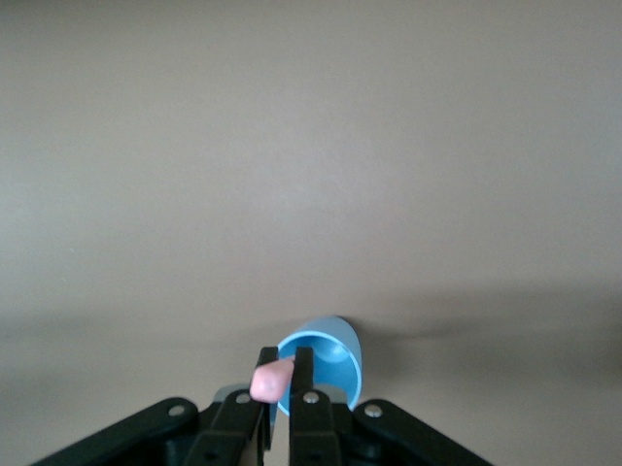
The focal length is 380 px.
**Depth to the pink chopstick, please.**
126mm

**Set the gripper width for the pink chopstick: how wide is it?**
13mm

